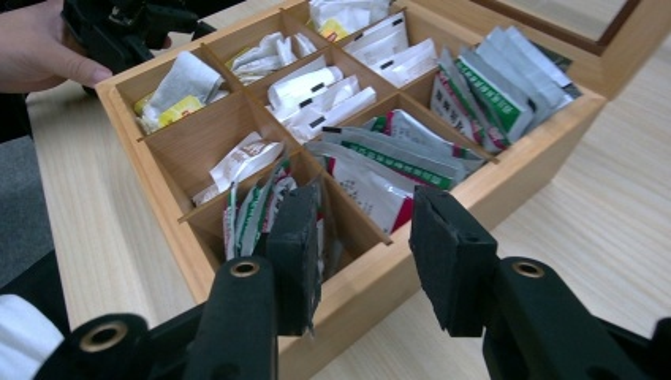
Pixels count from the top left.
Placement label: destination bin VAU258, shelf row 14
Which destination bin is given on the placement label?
VAU258
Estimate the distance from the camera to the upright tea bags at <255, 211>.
15.5 centimetres
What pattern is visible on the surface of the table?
The table surface has a pale wood-grain pattern.
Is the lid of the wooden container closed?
No, the lid is open.
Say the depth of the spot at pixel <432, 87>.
21.9 centimetres
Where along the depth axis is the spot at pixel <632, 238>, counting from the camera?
21.7 centimetres
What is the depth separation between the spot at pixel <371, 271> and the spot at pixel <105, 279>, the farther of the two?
9.1 centimetres
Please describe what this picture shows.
The picture shows an open wooden box with compartments holding assorted sachets and packets on a light wooden table, with black gripper jaws in the foreground and a person's hand at the upper left.
